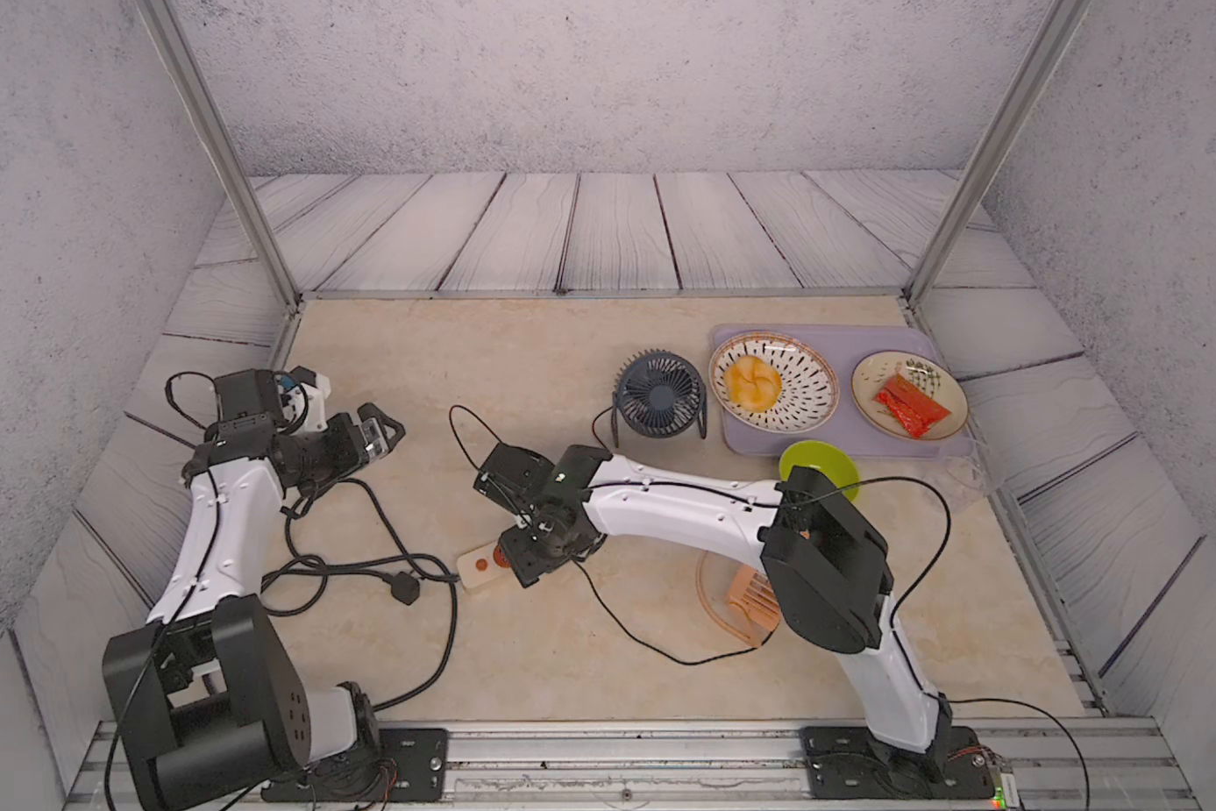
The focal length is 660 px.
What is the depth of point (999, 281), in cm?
102.8
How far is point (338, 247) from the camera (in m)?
1.19
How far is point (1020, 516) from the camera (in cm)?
99.2
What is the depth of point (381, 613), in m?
0.87
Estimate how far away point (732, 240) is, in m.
1.18
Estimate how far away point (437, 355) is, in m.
1.15
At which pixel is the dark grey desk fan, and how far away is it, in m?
(676, 375), 0.970 m
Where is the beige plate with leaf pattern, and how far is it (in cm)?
(911, 394), 106.0 cm
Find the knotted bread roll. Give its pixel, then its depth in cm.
(753, 384), 104.9 cm
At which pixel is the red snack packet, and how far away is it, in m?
(899, 399), 1.042 m
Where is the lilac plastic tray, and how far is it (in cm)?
(848, 346), 112.0 cm
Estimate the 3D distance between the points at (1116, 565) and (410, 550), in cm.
91.0
